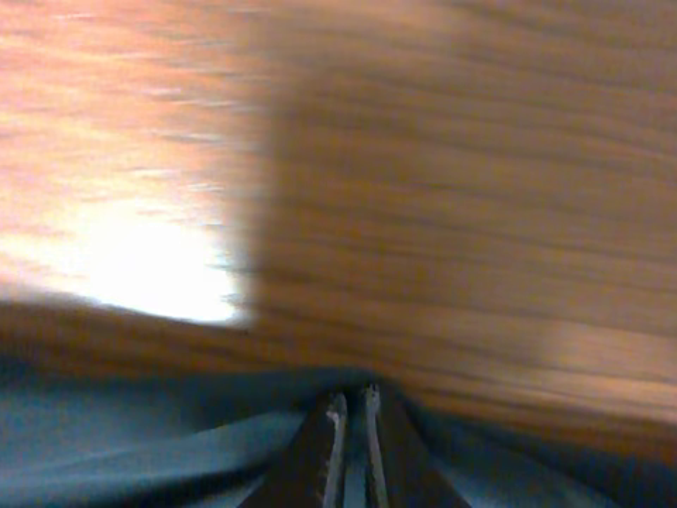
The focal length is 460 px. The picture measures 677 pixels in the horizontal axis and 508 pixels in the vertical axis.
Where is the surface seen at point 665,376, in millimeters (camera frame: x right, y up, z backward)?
(77, -29, -104)

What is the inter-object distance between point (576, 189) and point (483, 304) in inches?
1.22

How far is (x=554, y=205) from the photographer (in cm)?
9.4

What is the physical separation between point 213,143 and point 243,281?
0.029 m

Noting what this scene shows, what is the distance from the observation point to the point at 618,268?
98 mm

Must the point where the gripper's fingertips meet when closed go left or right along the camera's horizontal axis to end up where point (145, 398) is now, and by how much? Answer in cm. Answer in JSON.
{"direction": "left", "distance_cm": 4.6}

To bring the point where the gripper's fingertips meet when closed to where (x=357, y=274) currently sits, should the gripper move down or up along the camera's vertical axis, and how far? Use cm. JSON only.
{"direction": "up", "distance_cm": 3.0}

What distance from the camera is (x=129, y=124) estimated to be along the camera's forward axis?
8.9 centimetres

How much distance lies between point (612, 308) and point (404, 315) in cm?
4.7

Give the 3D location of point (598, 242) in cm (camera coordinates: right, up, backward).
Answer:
(5.6, 0.3, -9.6)

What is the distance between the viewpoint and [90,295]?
97mm

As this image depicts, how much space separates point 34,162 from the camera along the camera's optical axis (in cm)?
9.1

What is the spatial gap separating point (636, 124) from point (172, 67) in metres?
0.093

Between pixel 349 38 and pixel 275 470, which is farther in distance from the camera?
pixel 349 38

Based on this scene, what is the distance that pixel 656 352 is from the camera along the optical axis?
0.102 metres

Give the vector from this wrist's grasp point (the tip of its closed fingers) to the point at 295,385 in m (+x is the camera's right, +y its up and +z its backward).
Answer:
(-0.013, 0.005, -0.007)

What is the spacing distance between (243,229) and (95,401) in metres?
0.051

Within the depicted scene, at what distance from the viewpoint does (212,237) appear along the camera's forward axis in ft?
0.311

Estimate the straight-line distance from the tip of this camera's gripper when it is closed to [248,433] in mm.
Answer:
26

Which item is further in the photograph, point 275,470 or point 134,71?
point 134,71

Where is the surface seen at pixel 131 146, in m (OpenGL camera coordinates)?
(-0.040, 0.021, -0.090)

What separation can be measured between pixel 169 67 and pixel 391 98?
0.042 metres

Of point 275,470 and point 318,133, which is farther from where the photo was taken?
point 318,133

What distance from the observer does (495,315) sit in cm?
10.0

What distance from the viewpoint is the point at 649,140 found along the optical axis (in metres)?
0.091
